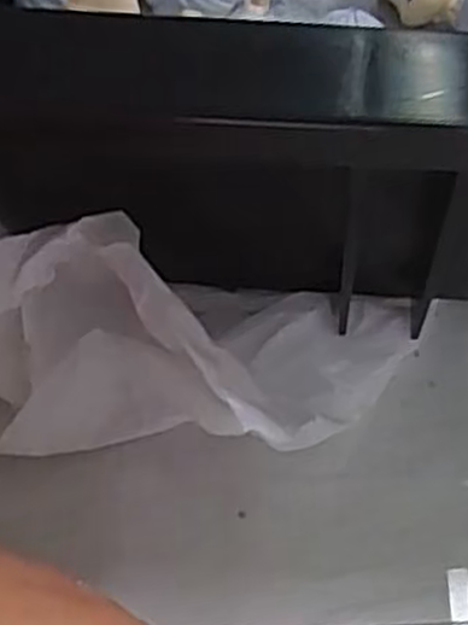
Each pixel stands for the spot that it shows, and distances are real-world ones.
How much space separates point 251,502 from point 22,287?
0.065 metres

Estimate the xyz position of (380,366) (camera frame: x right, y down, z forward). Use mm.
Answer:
(31, 11, 187)

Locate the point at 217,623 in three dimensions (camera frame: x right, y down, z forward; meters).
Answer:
(-0.003, 0.062, 0.180)

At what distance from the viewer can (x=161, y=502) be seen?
19.2 centimetres

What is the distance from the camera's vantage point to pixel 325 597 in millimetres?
181

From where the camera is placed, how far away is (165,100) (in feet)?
0.490

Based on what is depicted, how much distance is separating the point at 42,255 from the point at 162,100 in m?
0.034

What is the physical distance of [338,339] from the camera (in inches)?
7.42

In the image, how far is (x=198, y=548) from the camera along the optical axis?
0.615ft

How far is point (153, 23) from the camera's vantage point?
126mm

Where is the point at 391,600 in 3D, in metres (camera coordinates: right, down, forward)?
(0.032, 0.058, 0.180)

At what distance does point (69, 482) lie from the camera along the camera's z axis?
0.196 meters

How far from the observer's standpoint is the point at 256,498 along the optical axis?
7.48 inches

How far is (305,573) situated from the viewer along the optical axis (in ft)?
0.600
